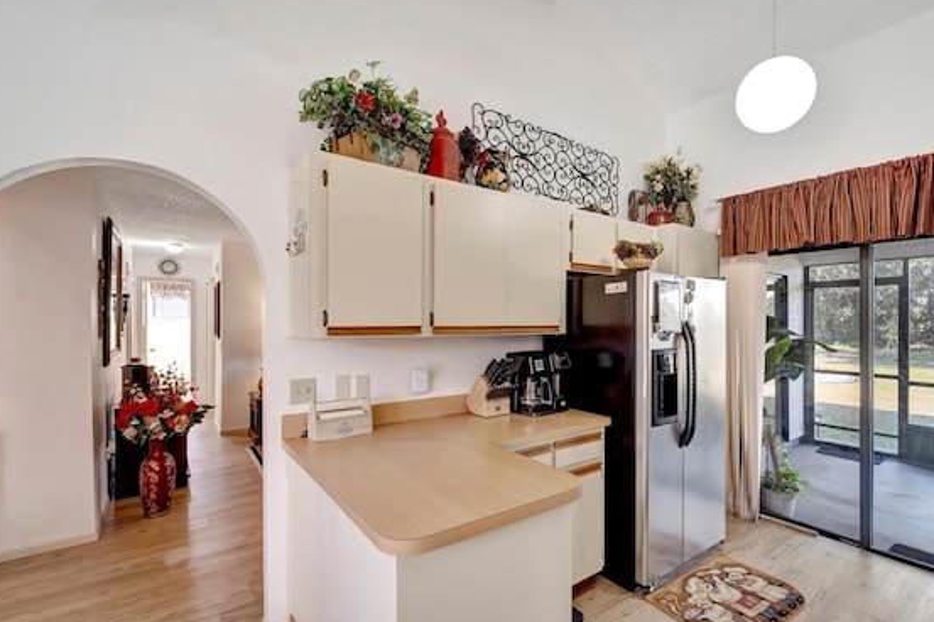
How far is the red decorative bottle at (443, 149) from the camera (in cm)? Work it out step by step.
Edges: (443, 111), (434, 177)
Real span ~ 33.8 cm
Apparent span = sqrt((443 - 434)**2 + (177 - 111)**2) = 67 px
Focal length ~ 450 px
Distance from the camera = focal length * real span / apparent span = 450 * 33.8 / 67 = 227.0 cm
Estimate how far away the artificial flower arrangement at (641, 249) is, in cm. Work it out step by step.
Edges: (613, 249), (662, 251)
Real span ~ 28.5 cm
Apparent span = sqrt((662 - 613)**2 + (251 - 249)**2) = 49 px
Distance from the camera = focal length * real span / apparent span = 450 * 28.5 / 49 = 261.7 cm
